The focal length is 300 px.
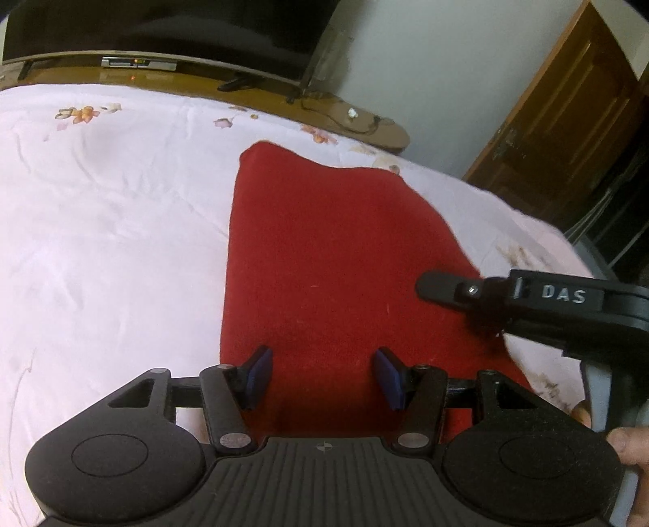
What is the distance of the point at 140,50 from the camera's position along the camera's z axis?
0.585m

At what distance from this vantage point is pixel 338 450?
5.8 cm

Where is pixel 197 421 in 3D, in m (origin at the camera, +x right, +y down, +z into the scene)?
(-0.069, 0.077, 0.141)

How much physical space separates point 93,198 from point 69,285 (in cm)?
10.1

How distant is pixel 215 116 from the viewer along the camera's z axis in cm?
39.4

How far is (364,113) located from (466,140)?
579 mm

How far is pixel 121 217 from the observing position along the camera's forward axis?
0.213m

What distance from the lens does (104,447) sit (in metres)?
0.047

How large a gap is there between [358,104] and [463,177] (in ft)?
2.062

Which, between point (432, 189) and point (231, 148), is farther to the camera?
point (432, 189)

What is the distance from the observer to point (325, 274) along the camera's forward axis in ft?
0.596

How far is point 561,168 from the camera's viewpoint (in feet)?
3.947

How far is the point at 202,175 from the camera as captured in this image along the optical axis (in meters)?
0.292

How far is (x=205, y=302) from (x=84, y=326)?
0.090 metres

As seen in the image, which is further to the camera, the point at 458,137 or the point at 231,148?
the point at 458,137

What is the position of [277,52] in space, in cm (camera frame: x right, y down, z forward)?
(-14.1, -66.6, 69.8)

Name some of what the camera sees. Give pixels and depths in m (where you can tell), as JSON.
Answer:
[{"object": "wooden door", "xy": [568, 114]}, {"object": "pale pink floral bedsheet", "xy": [114, 227], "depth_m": 0.204}, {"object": "red cloth", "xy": [333, 251]}, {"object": "wooden TV bench", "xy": [196, 82], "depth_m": 0.690}]

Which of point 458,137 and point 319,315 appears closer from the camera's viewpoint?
point 319,315
